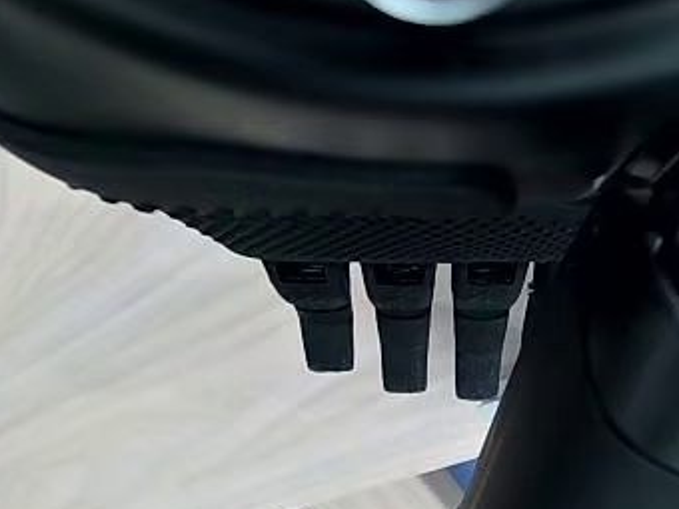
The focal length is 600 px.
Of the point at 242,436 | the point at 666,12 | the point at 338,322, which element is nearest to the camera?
the point at 666,12

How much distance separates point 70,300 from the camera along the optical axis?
0.315 metres

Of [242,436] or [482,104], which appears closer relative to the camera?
[482,104]

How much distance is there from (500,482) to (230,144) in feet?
0.153

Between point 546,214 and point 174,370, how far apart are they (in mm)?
273

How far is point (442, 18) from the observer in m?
0.051

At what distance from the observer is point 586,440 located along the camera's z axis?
0.056m

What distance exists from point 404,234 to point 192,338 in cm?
23.4

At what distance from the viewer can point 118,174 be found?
0.231 feet

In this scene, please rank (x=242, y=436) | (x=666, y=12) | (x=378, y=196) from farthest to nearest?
(x=242, y=436) → (x=378, y=196) → (x=666, y=12)

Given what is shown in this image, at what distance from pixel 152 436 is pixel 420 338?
21.3cm

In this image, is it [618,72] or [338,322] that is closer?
[618,72]

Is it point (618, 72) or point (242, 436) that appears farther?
point (242, 436)

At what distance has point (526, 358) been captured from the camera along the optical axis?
65 mm

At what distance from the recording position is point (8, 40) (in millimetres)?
59

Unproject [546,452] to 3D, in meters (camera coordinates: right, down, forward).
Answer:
(0.022, 0.021, 0.060)

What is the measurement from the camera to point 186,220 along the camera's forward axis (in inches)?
3.64

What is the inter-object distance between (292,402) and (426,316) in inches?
5.52

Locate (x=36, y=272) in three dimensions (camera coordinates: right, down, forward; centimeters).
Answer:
(-13.6, 1.1, 31.4)

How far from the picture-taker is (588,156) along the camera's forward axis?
5.7cm

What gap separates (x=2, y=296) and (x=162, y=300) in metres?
0.086

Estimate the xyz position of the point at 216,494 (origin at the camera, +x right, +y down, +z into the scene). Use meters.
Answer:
(-0.069, 0.135, 0.342)

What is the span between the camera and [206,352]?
12.10 inches
